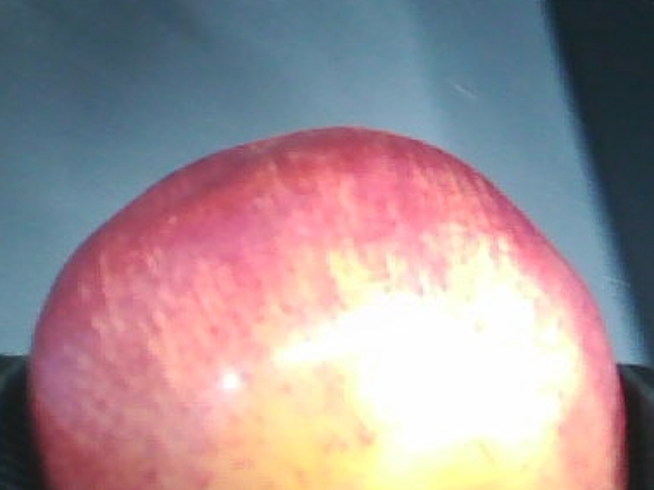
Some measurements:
the surface at (273, 252) depth: 9.0 centimetres
the surface at (546, 370) depth: 9.4 centimetres
the surface at (604, 154) depth: 29.6 centimetres
the surface at (561, 326) depth: 9.8 centimetres
the surface at (273, 187) depth: 9.4 centimetres
